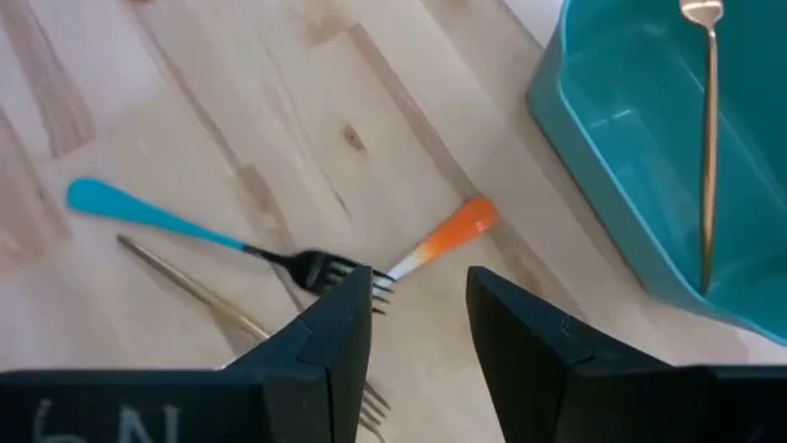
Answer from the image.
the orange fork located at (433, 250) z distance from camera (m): 0.247
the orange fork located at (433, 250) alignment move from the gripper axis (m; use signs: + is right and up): +0.015, -0.049
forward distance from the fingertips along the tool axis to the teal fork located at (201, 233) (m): 0.124
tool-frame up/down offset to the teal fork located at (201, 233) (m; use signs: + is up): -0.036
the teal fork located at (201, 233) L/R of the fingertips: left
